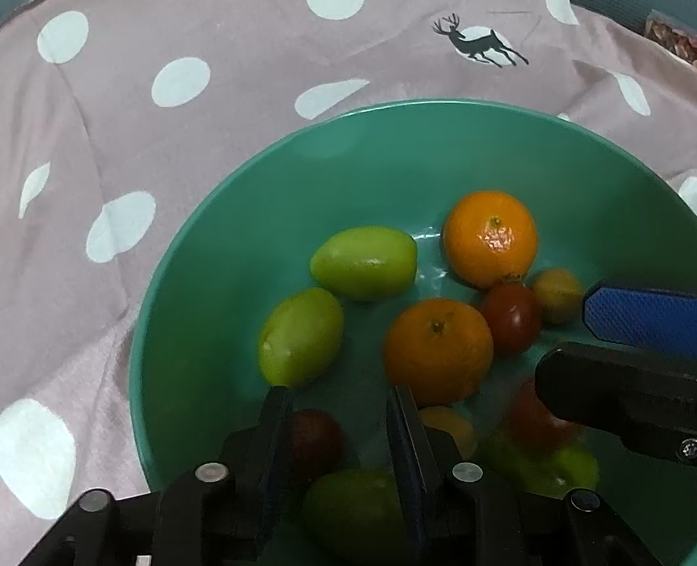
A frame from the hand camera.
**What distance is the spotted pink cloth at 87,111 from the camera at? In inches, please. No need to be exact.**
13

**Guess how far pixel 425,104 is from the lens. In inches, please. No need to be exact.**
7

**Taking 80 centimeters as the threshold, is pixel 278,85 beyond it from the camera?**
Nope.

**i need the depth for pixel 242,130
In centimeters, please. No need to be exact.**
31

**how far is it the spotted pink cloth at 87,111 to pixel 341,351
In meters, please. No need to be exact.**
0.40

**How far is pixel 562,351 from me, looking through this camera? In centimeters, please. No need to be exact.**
7

